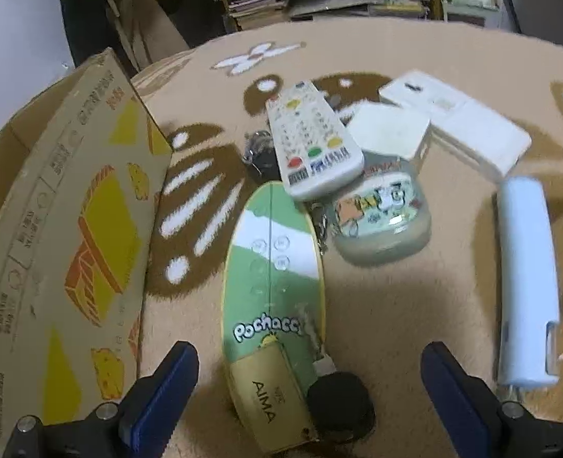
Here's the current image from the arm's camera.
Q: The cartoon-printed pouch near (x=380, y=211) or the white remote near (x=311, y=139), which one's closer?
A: The cartoon-printed pouch.
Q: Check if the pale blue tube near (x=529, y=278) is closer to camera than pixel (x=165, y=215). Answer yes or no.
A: Yes.
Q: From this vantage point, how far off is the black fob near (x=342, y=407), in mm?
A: 111 millimeters.
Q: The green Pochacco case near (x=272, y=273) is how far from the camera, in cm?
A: 16.2 centimeters.
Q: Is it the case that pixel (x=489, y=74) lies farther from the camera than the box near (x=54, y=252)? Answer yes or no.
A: Yes.
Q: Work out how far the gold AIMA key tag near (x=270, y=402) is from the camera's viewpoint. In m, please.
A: 0.129 meters.
